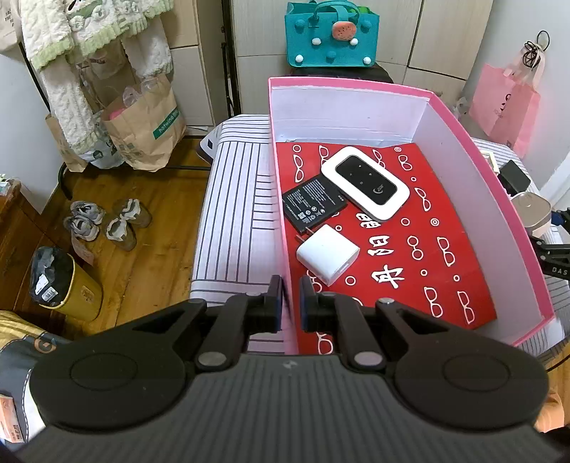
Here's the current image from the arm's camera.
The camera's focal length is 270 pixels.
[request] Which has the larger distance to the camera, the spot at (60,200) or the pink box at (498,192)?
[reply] That would be the spot at (60,200).
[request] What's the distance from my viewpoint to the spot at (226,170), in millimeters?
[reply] About 322 mm.
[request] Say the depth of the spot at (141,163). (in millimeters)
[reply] The depth is 965 mm.
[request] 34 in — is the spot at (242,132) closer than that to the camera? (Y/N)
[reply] Y
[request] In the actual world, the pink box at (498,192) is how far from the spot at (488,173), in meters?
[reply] About 0.024 m, straight-line.
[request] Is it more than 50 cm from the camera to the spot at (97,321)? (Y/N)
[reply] Y
